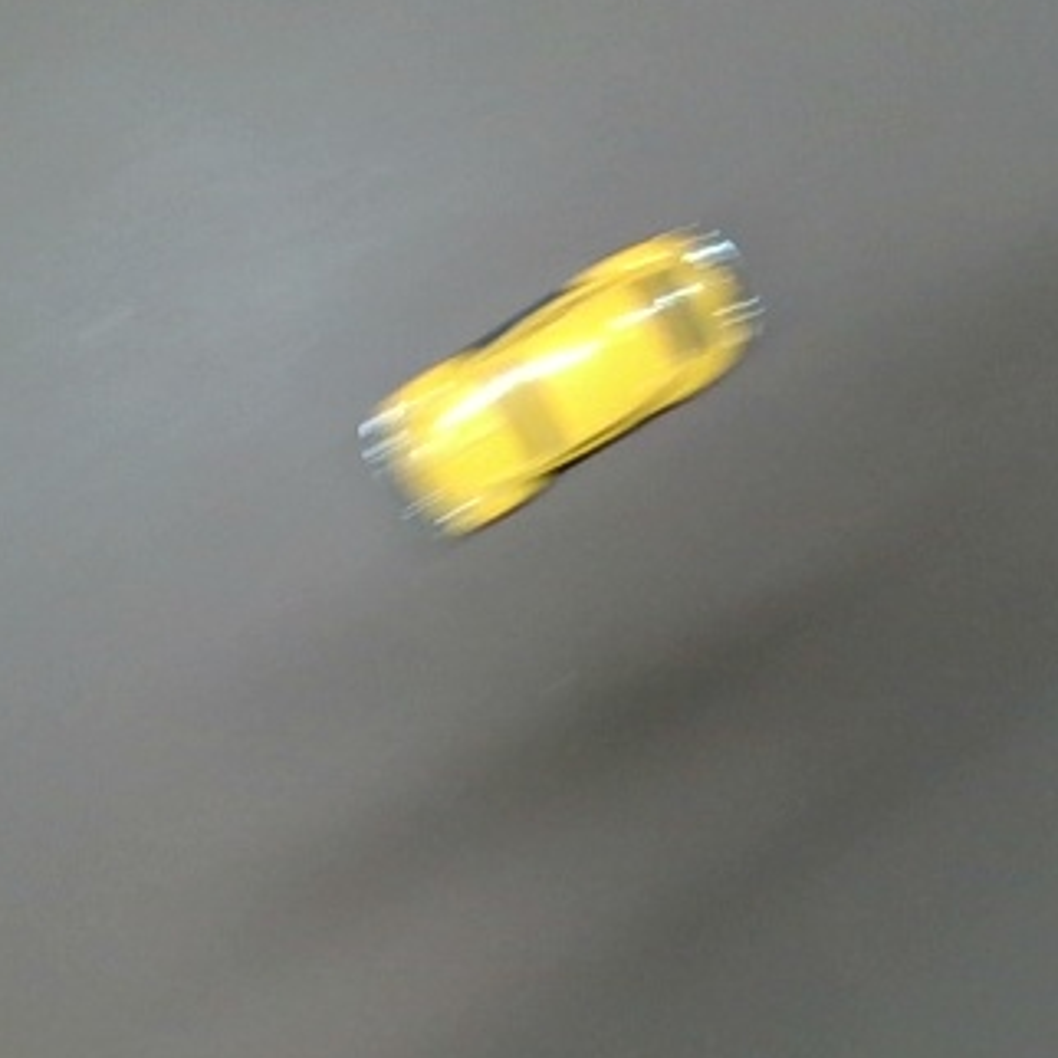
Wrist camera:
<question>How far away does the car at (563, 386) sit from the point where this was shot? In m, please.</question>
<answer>roughly 0.365 metres</answer>
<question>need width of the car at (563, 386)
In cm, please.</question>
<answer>roughly 4.4 centimetres</answer>
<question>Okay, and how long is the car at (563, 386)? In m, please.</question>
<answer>roughly 0.124 metres</answer>
